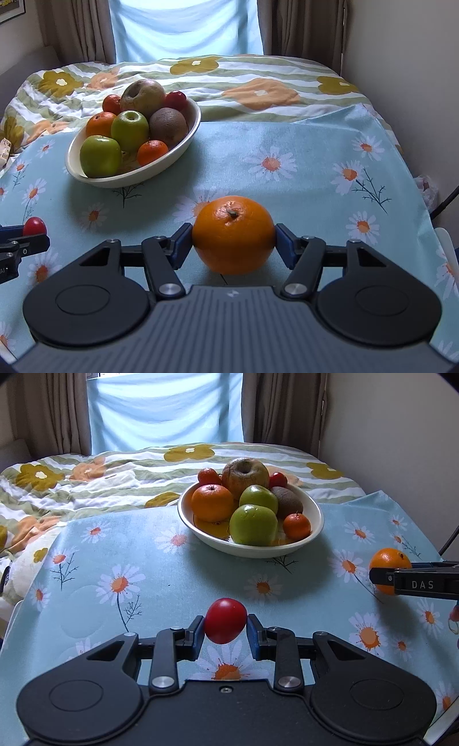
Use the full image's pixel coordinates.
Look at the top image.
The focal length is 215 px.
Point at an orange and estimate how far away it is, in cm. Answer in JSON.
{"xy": [234, 234], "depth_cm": 11.5}
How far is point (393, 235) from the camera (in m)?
0.17
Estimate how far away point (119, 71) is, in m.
1.02
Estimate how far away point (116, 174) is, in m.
0.22
